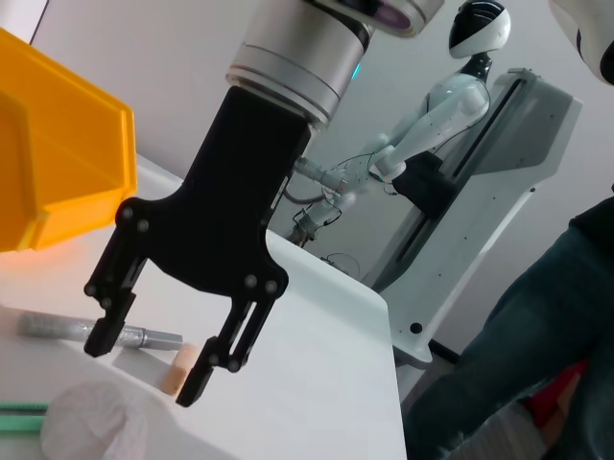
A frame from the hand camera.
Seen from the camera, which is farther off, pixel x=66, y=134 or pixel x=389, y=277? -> Pixel x=389, y=277 sits farther back.
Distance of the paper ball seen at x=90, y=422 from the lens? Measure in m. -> 0.28 m or so.
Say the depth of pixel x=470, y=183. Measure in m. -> That's 2.01 m.
